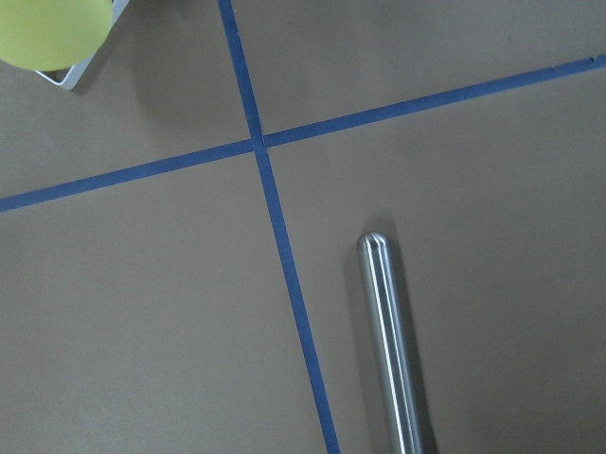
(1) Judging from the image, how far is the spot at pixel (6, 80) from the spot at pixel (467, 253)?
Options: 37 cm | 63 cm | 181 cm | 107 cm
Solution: 37 cm
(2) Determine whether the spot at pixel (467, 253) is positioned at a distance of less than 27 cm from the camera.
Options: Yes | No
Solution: No
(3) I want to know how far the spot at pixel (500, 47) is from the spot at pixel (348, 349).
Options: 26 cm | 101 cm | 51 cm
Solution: 26 cm
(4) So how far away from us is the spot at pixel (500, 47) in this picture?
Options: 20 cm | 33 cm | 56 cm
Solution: 33 cm
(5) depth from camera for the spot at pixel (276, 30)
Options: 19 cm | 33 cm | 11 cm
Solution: 33 cm
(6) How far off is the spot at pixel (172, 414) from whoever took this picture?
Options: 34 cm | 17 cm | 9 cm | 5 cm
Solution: 34 cm
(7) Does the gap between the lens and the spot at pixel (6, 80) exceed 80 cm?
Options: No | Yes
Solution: No
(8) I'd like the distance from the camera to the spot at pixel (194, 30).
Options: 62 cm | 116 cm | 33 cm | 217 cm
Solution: 33 cm
